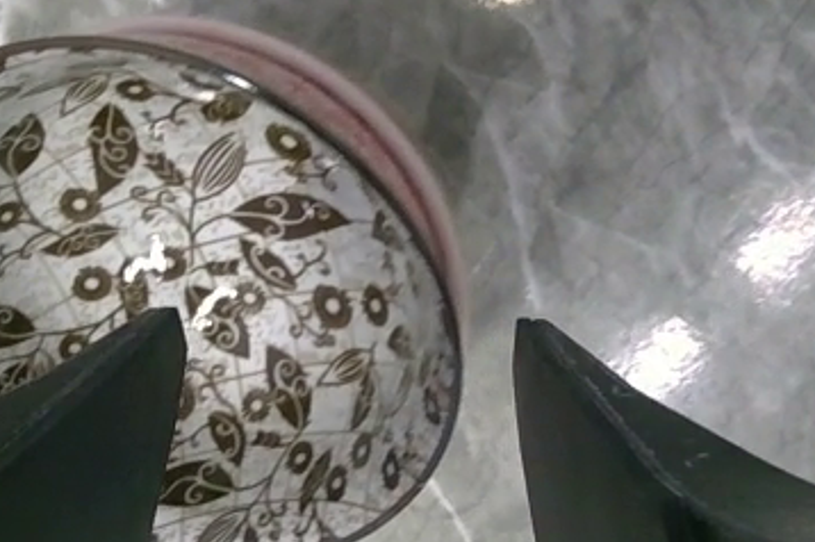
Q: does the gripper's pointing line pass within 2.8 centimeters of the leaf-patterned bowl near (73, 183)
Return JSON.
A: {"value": false}
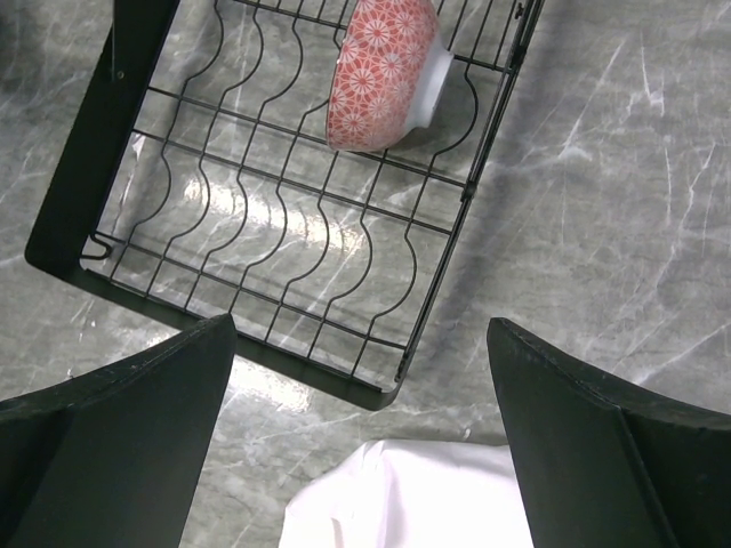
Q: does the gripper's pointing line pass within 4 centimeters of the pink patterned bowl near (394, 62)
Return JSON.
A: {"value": true}
